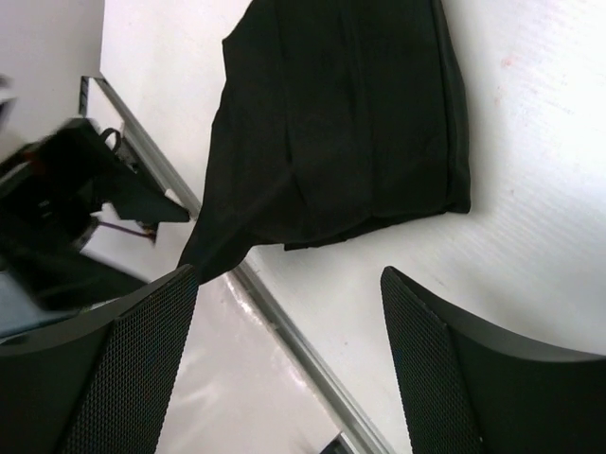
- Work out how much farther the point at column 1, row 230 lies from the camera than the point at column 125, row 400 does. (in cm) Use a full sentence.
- The additional distance from the camera to the point at column 1, row 230, beyond the point at column 125, row 400, is 14.5 cm.
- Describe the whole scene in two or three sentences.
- A piece of black fabric lies on a pale, smooth surface, with one corner stretched out toward the left. Two dark, ridged gripper fingers reach in from the bottom of the view, and a blurry black mechanical object is at the left. A greyish strip runs diagonally along the edge of the pale surface.
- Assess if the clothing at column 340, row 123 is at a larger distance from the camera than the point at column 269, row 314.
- No
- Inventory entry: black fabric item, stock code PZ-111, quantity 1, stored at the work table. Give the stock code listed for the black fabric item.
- The stock code listed for the black fabric item is PZ-111.
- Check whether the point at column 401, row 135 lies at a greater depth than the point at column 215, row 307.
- No
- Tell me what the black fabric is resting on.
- The black fabric is resting on a pale, smooth surface.
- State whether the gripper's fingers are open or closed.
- Open
